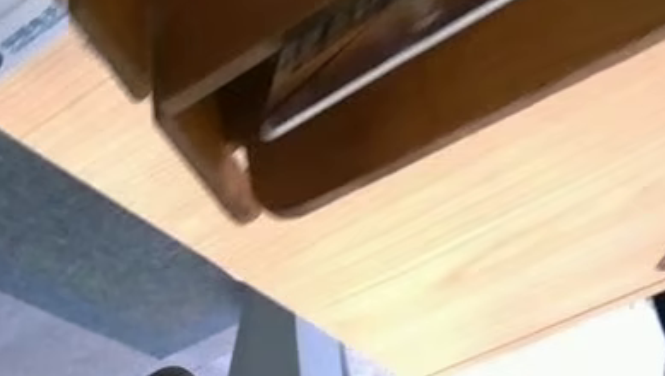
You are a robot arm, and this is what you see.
Guess how far the tray located at (371, 21) is from the lens. Give it in inches. Round it. Tell me briefly.
Relative to the camera, the tray located at (371, 21) sits at a depth of 5 inches.
Guess how far the spot at (652, 214) is from the lens. Give it in inches. Round it. Tell me briefly.
Relative to the camera, the spot at (652, 214) sits at a depth of 18 inches.
Guess how far the spot at (450, 301) is from the lens. Give it in inches. Round it. Tell me briefly.
Relative to the camera, the spot at (450, 301) sits at a depth of 19 inches.
Guess how far the spot at (431, 233) is from the lens. Give it in inches. Round it. Tell me briefly.
Relative to the camera, the spot at (431, 233) sits at a depth of 17 inches.
Guess how far the spot at (82, 294) is from the lens. Give it in inches. Round it. Tell me briefly.
Relative to the camera, the spot at (82, 294) sits at a depth of 70 inches.
